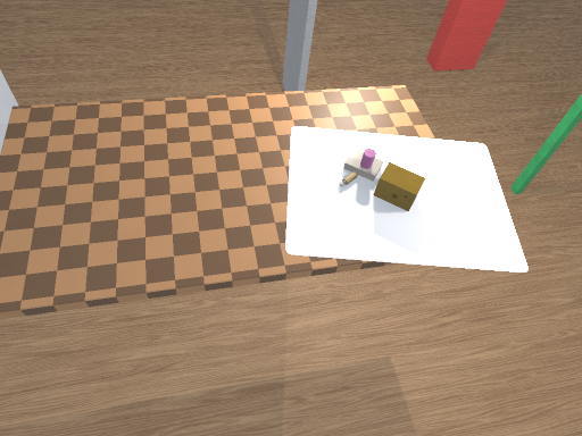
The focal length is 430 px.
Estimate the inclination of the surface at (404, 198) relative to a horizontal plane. About 90 degrees
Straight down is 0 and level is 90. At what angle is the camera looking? About 37 degrees
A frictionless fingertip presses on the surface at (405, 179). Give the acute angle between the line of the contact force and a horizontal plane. About 90 degrees
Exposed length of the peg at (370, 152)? About 4 cm
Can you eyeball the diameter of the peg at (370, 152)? About 3 cm
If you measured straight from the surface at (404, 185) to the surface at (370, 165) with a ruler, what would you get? About 11 cm
